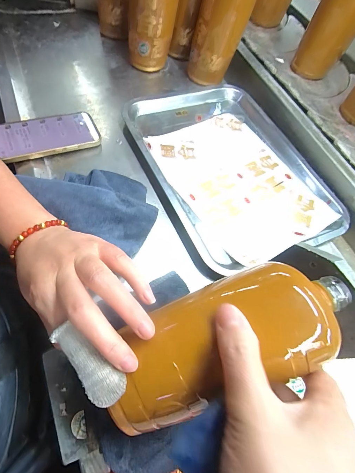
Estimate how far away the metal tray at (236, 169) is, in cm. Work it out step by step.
Edge pixels: (166, 96), (272, 259)
Actual size ≈ 32.6 cm
Size in the image = √((272 - 166)² + (259 - 96)²) = 194 px
Focal length ≈ 240 px
Depth = focal length · actual size / size in the image = 240 · 32.6 / 194 = 40.3 cm
